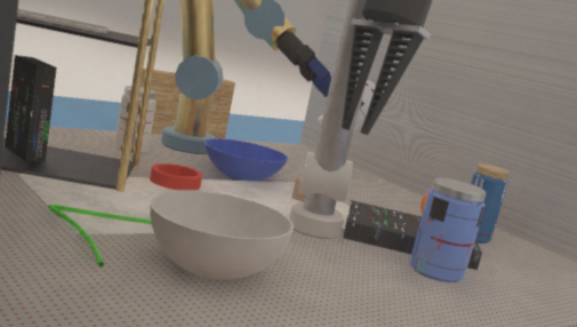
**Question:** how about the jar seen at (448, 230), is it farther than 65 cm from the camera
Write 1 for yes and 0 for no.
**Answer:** 1

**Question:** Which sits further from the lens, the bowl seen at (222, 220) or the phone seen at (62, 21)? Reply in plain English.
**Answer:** The phone is further.

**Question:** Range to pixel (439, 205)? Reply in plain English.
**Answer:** It's 97.9 cm away.

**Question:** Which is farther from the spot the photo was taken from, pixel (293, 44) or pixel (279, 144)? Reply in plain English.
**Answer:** Probably pixel (279, 144).

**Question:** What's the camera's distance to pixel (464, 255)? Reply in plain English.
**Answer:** It's about 98.8 cm away.

